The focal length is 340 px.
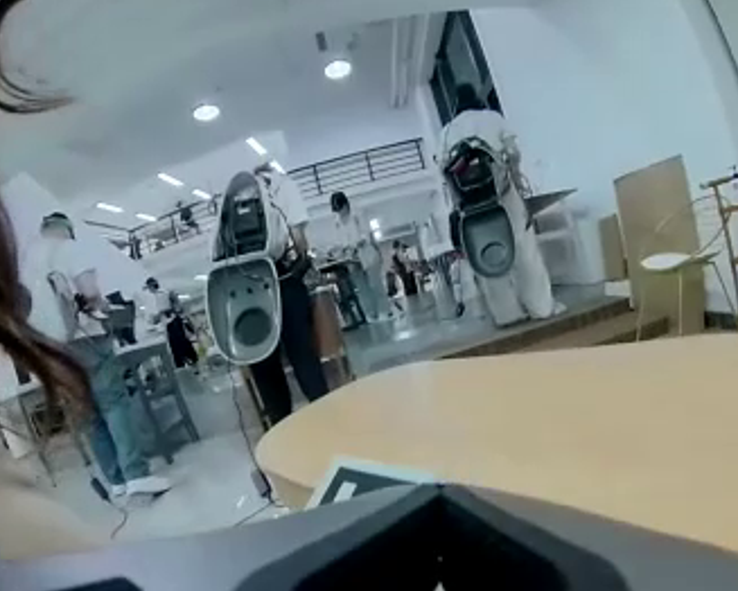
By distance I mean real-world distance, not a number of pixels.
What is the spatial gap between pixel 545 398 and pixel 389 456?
25.0 centimetres

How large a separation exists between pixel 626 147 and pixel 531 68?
4.465 ft

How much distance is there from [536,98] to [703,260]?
2246 mm

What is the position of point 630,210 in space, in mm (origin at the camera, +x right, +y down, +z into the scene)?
(1695, -593, 1806)

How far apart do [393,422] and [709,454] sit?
454 millimetres

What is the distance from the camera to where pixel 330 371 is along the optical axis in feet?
6.87

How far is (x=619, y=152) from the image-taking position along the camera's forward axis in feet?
5.87

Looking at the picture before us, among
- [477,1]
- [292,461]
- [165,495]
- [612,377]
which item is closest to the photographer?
[612,377]

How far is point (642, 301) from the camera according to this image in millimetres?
1687

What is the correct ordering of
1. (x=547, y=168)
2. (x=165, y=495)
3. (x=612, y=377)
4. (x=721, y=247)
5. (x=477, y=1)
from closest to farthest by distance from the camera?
(x=612, y=377), (x=721, y=247), (x=165, y=495), (x=477, y=1), (x=547, y=168)

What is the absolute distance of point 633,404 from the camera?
34.0 centimetres

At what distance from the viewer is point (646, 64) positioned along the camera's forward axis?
4.336 ft

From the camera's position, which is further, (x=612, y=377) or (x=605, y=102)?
(x=605, y=102)

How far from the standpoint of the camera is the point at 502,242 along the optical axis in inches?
74.25

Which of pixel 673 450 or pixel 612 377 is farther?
pixel 612 377

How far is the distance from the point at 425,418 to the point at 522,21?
344.4 centimetres

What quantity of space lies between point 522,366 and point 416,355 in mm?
1462

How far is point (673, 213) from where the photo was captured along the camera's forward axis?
1438 millimetres

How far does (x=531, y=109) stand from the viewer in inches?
108.27

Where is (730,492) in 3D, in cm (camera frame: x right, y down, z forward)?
(28.3, 16.1, 15.2)

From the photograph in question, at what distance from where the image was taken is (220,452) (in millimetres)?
1999

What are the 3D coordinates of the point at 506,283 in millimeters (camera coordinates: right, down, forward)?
(880, -86, 2067)
